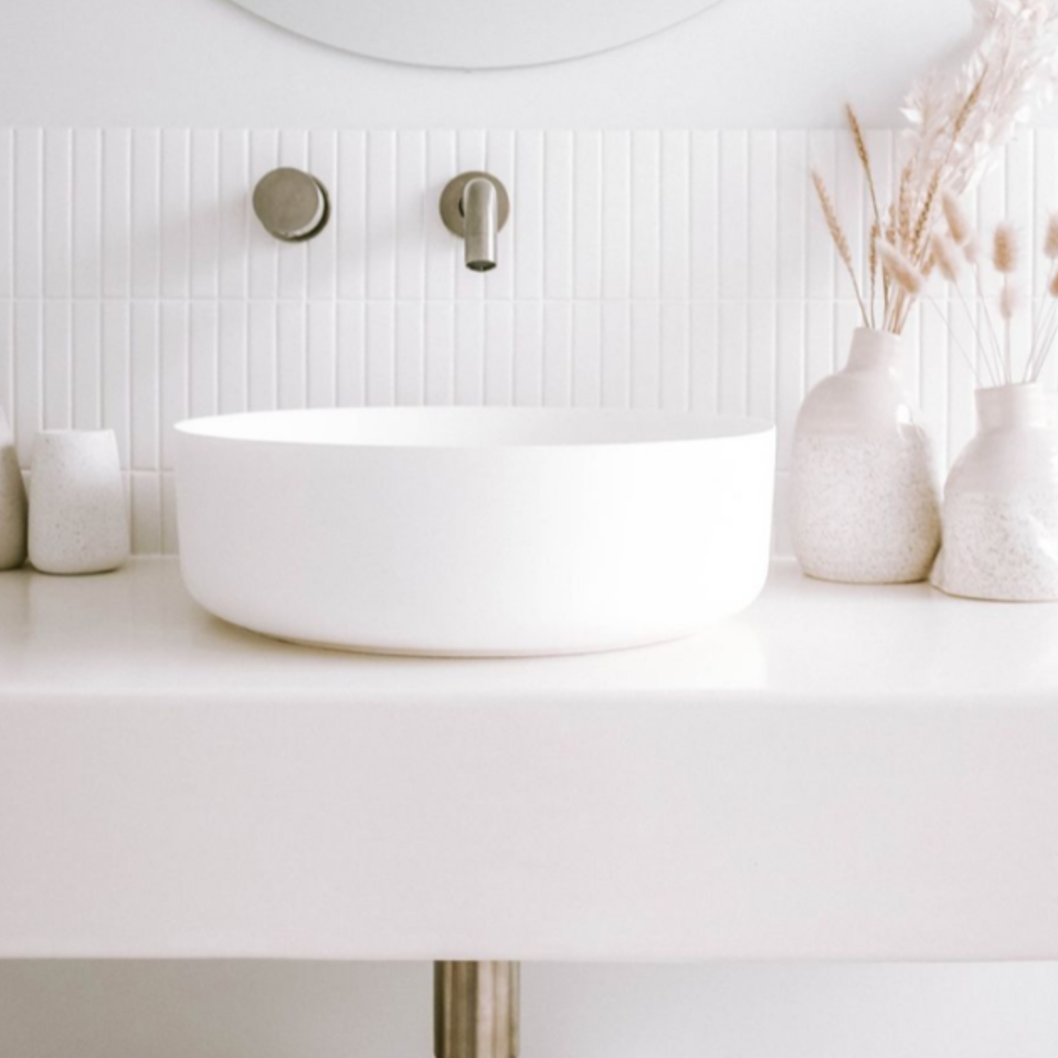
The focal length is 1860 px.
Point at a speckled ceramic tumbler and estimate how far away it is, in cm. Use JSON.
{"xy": [76, 503], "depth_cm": 142.7}
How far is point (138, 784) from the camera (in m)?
1.10
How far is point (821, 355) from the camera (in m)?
1.53
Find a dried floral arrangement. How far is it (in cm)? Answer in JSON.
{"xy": [957, 135], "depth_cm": 142.3}
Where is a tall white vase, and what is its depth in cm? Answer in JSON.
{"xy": [865, 471], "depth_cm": 139.2}
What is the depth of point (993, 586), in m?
1.33
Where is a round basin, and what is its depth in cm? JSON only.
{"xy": [475, 523], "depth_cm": 113.7}
